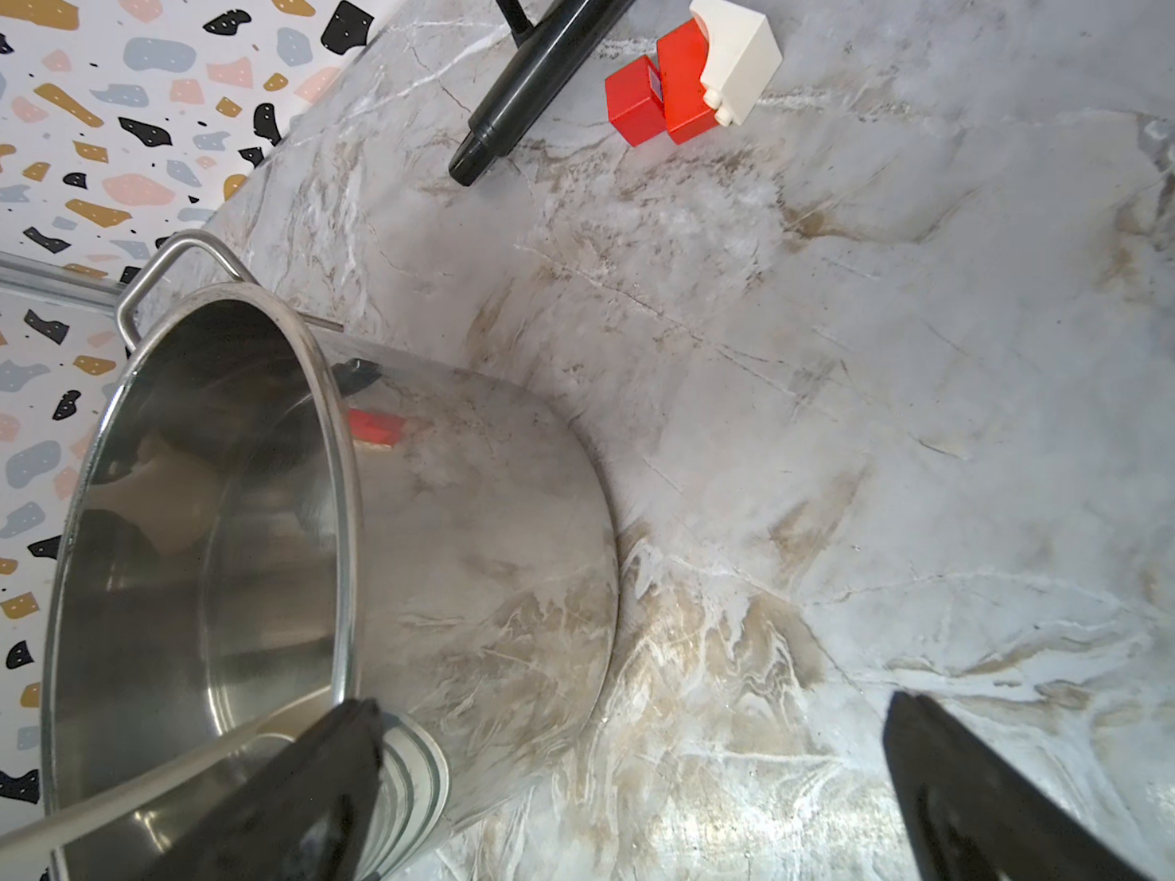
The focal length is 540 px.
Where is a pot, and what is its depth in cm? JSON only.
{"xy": [340, 523], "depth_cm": 16.2}
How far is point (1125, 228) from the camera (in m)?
0.207
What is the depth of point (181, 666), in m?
0.300
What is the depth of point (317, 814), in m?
0.076
